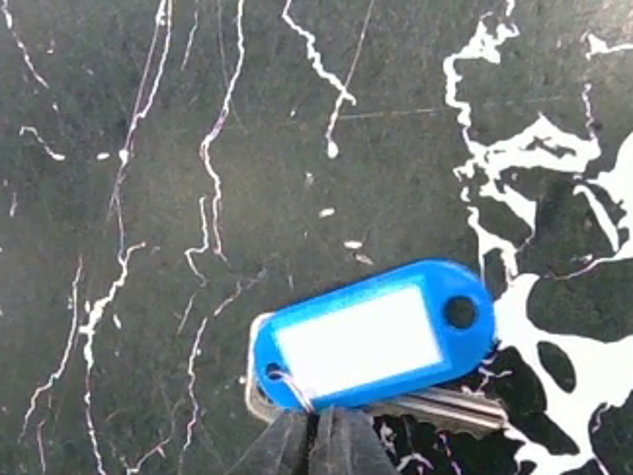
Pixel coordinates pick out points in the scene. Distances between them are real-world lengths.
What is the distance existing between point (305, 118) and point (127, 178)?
43mm

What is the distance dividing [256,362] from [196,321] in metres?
0.024

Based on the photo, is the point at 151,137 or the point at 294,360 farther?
the point at 151,137

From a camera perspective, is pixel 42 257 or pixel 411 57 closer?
pixel 411 57

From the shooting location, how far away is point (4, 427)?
192 millimetres

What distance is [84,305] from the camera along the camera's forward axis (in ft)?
0.574

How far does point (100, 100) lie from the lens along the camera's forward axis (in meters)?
0.166

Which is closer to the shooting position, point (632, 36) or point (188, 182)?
point (632, 36)

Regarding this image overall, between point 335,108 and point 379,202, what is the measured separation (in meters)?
0.019

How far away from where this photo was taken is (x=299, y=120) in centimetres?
14.6

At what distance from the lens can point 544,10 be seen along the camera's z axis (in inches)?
4.94

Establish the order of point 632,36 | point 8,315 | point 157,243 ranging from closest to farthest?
point 632,36 < point 157,243 < point 8,315

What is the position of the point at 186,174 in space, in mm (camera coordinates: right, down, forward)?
(-26, -12, 159)

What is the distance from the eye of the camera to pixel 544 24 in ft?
0.412

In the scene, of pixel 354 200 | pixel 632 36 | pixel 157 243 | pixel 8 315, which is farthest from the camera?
pixel 8 315

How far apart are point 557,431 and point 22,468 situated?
0.438ft

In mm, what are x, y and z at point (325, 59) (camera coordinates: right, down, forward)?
(2, -31, 143)

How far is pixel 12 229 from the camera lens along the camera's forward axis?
182 mm

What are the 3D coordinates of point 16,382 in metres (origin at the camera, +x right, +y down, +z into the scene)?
(-0.073, 0.035, 0.188)

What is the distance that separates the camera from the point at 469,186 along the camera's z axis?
134 millimetres

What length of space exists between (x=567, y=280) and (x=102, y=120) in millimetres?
100

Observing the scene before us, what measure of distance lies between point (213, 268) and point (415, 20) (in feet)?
0.203

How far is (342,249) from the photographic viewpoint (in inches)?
5.73
